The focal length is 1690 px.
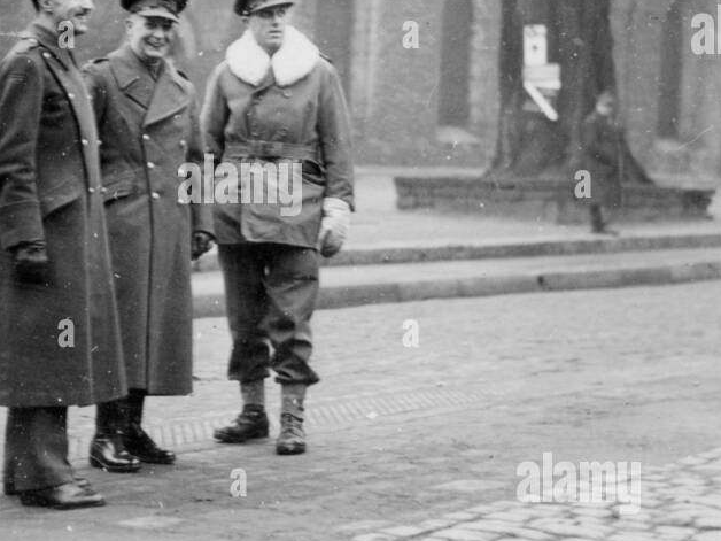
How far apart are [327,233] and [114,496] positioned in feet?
5.63

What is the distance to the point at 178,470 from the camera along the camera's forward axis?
7.07 metres

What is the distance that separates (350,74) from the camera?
110 ft

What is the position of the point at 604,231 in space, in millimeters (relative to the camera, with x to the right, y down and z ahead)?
(2845, -459, 20061)

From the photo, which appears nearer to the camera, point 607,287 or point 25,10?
point 607,287

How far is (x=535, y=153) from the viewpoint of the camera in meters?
23.0

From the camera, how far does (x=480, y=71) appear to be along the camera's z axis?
36168mm

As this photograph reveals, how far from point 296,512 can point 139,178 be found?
1.66m

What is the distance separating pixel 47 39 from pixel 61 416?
142cm

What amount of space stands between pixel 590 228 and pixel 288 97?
44.1 ft

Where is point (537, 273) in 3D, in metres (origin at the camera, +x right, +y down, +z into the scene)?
(1.62, 0.03, 15.68)

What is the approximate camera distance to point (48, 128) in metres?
6.34

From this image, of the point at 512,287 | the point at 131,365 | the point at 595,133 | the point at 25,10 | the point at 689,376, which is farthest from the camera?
the point at 25,10

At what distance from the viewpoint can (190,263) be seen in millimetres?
7377

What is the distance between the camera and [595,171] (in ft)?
67.8

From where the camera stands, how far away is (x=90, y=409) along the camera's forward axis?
885cm

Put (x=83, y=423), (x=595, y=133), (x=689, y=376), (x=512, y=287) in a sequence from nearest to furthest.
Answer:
1. (x=83, y=423)
2. (x=689, y=376)
3. (x=512, y=287)
4. (x=595, y=133)

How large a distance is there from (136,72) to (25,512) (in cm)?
197

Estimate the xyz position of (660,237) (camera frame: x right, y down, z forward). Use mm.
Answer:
(3452, -387, 19823)

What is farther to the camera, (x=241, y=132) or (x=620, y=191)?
(x=620, y=191)

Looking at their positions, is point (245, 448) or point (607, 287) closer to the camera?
point (245, 448)

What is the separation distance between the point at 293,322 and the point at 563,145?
15.7 metres

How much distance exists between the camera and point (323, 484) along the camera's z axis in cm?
679
